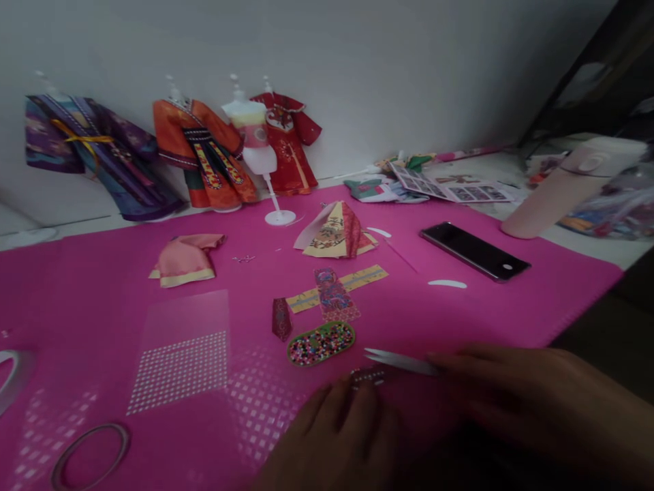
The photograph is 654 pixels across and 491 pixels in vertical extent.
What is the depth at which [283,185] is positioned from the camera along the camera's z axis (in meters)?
0.500

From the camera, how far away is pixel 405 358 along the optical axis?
0.192m

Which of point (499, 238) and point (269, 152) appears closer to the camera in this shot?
point (269, 152)

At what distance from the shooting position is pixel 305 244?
0.365 m

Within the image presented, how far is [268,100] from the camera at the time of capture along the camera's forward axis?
1.287ft

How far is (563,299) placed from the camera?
0.277m

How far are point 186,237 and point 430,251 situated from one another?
0.412 m

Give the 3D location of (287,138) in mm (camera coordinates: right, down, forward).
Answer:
(-79, -289, 445)

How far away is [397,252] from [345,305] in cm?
15.5

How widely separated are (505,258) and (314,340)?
1.121 ft

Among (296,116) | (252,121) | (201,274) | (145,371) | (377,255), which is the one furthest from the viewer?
(296,116)

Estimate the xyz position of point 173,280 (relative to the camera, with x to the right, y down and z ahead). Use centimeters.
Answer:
(-21.0, 6.5, 30.0)

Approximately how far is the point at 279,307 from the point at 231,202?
0.319 meters

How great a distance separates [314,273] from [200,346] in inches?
6.81

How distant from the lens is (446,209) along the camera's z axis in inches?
18.79

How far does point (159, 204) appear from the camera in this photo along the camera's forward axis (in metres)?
0.423

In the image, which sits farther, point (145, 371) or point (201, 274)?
point (201, 274)

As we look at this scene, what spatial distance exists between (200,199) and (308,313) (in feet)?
1.185

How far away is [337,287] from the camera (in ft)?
0.981

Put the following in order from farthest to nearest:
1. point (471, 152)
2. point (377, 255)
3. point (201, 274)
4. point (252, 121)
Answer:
point (471, 152), point (377, 255), point (201, 274), point (252, 121)

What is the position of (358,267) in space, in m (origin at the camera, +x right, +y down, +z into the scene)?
(0.051, 0.047, 0.330)

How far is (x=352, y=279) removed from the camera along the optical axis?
31.0cm

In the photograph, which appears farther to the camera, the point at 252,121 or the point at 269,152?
the point at 269,152
